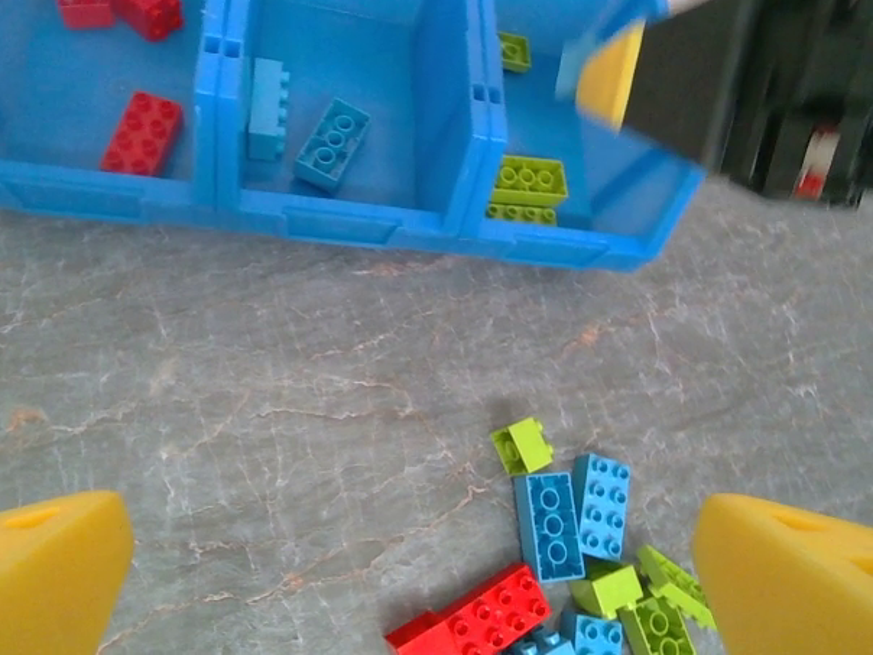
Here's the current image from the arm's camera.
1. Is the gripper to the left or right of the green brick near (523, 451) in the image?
Left.
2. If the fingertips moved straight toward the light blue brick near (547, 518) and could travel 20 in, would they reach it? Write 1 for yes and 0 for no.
1
